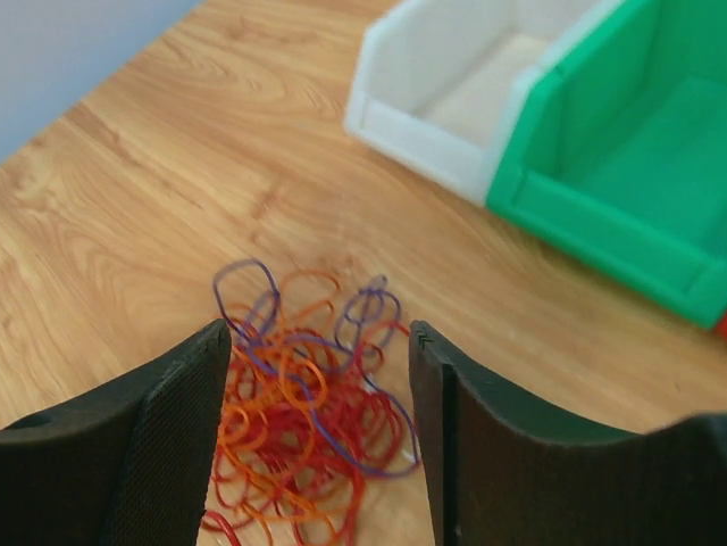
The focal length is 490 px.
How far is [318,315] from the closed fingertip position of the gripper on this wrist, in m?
0.152

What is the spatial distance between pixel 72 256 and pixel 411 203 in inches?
10.92

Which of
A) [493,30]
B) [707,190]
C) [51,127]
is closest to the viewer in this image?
[707,190]

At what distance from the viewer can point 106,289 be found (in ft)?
1.167

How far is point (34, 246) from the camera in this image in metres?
0.405

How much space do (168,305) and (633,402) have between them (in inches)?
11.08

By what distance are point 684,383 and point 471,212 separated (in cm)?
14.5

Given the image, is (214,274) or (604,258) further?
(214,274)

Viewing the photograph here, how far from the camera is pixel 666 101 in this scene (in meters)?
0.317

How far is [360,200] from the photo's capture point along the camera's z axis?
0.341 metres

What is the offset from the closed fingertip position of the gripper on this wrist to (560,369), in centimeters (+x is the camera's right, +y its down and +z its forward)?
(11.1, 2.9, 10.0)

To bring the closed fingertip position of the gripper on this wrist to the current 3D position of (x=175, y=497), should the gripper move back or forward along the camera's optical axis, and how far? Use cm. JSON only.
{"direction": "back", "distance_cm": 5.2}

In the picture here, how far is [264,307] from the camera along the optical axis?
312 mm

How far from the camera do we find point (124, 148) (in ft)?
1.473

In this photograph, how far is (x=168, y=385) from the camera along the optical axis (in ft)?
0.304

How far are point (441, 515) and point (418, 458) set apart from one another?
143 mm

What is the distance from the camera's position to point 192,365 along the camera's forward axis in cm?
10.7

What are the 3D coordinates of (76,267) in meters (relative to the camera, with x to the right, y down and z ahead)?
(-0.229, -0.004, 0.377)

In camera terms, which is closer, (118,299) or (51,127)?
(118,299)

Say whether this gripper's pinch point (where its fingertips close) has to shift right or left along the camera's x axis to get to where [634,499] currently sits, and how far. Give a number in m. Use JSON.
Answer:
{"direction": "right", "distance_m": 0.037}

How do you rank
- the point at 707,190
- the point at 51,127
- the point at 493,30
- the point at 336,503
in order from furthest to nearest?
the point at 51,127 > the point at 493,30 > the point at 707,190 > the point at 336,503

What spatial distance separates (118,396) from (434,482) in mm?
69

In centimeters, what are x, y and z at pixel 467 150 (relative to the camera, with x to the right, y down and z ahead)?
(5.9, -6.9, 27.9)

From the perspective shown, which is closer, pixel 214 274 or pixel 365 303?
pixel 365 303

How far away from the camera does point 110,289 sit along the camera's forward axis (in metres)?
0.354

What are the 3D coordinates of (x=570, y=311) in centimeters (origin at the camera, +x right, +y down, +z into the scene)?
(10.9, 2.0, 26.3)

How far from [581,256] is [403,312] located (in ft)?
0.322
